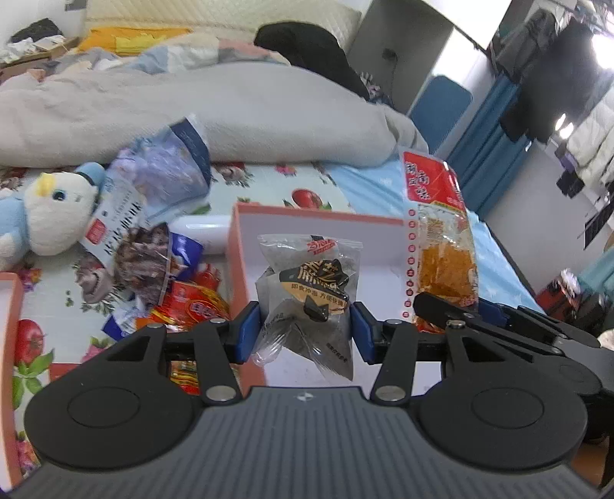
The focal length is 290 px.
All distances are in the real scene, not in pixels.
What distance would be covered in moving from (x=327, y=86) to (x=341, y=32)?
3.961 feet

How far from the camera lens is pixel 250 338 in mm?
112

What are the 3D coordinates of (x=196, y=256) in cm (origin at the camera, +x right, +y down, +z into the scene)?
(-14.8, 2.0, 36.5)

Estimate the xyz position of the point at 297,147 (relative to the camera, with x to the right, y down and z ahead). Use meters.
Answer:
(-0.022, -0.216, 0.644)

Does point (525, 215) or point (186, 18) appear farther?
point (525, 215)

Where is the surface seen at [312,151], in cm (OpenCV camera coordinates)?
(1.4, -21.6, 66.7)

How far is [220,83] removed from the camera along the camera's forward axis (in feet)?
2.222

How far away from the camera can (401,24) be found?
5.222ft

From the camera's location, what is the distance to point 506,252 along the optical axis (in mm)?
2024

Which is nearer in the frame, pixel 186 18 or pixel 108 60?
pixel 108 60

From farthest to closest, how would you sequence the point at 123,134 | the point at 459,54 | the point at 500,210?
the point at 500,210 > the point at 459,54 > the point at 123,134

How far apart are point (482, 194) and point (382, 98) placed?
1132mm

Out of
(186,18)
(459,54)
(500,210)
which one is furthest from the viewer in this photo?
(500,210)

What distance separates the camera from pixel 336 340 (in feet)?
0.441

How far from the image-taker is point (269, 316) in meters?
0.131

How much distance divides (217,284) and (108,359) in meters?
0.318

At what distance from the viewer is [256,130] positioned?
58.8cm

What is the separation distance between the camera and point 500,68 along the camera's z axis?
1.063 metres

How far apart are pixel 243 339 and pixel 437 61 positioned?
6.709 ft

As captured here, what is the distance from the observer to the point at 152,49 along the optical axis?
686 mm

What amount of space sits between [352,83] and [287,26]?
0.381 meters

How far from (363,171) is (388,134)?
0.174m

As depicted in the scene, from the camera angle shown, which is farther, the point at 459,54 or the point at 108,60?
the point at 459,54
